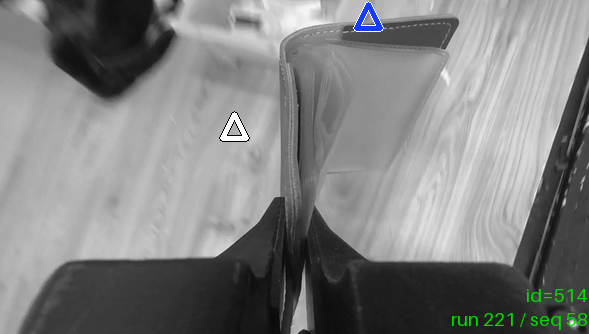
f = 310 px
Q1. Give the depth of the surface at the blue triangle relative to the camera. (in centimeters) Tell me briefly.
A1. 32.9 centimetres, roughly.

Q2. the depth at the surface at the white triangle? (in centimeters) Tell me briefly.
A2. About 36.9 centimetres from the camera.

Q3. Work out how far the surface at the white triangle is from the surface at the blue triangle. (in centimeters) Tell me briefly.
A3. approx 19.5 centimetres

